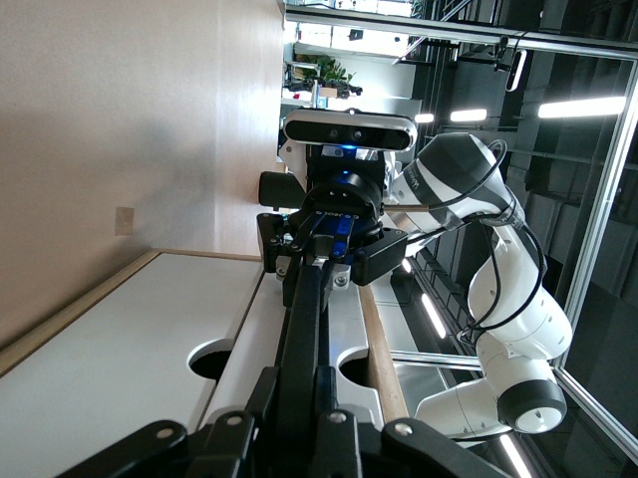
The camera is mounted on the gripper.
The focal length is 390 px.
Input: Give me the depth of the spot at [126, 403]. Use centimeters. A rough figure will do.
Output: It's about 18 centimeters away.
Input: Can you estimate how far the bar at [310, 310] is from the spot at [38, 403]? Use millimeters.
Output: It comes to 132 millimeters.
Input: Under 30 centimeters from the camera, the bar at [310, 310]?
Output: yes
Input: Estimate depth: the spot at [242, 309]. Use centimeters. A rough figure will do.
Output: I'd say 28 centimeters.
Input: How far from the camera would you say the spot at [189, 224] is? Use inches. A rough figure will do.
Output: Maybe 19 inches.
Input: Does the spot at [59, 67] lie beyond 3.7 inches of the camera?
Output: yes
